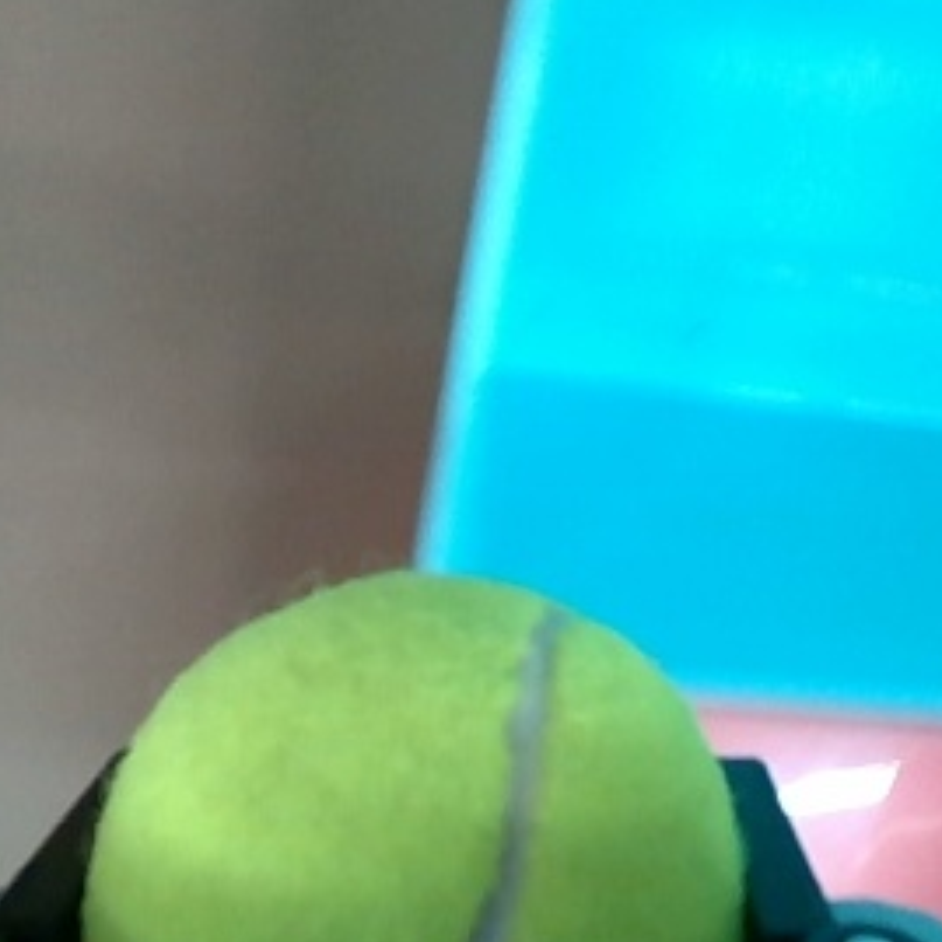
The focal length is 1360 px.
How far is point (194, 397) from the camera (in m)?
0.347
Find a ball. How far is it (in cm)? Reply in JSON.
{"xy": [414, 877], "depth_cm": 10.8}
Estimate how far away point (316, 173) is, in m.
0.317
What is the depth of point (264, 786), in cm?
11.2
